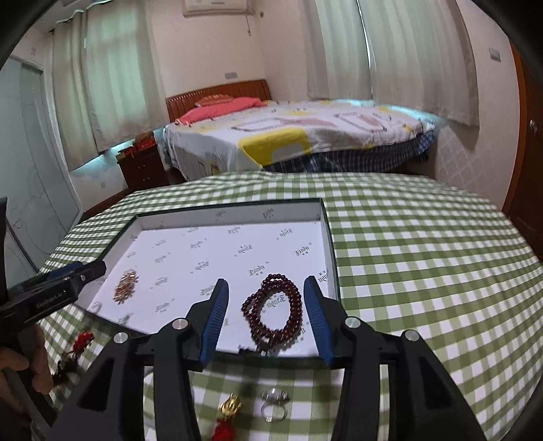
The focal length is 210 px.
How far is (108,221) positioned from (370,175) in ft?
2.22

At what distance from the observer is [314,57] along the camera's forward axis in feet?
4.78

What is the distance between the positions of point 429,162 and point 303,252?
1.63 meters

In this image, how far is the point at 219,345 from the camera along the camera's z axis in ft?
0.56

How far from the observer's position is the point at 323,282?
0.21 metres

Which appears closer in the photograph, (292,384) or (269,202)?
(292,384)

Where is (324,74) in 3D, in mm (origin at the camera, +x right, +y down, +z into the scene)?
(572, -1503, 1494)

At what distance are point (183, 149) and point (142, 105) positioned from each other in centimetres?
138.7

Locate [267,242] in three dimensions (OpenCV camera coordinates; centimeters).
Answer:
(0.4, 1.2, 27.5)

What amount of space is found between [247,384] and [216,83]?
2.91 metres

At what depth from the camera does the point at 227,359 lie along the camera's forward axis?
158 mm

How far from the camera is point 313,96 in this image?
1.79m

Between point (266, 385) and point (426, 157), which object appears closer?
point (266, 385)

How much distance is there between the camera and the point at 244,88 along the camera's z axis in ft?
7.46

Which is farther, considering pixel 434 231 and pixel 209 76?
pixel 209 76

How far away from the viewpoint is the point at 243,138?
1.788ft

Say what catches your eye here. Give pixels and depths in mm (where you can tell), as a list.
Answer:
- green checked tablecloth (424, 254): 209 mm
- dark red bead bracelet (273, 312)

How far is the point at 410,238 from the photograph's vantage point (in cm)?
23.5
